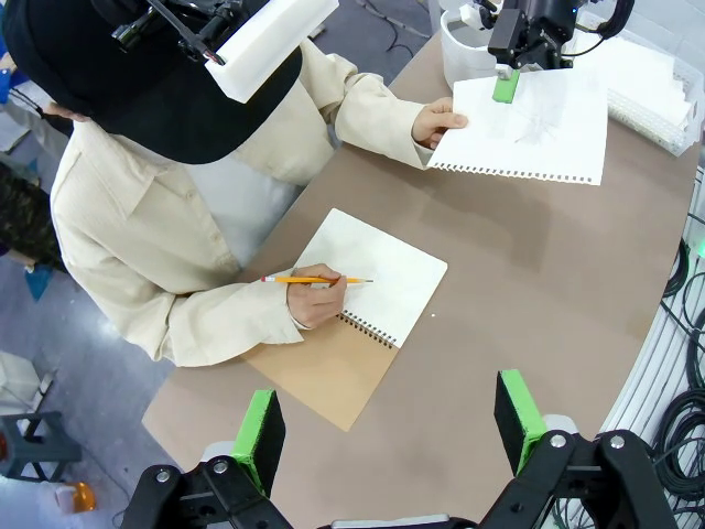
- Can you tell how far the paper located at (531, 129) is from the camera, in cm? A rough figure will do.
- The paper located at (531, 129) sits about 39 centimeters away.
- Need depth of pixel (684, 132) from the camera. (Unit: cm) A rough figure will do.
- Looks like 48 centimeters.
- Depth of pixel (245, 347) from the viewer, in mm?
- Roughly 546 millimeters from the viewpoint.
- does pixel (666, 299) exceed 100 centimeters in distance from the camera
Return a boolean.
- false
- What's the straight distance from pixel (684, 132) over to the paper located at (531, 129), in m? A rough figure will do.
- Estimated: 0.39 meters.
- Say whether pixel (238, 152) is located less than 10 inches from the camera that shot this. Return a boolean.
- false
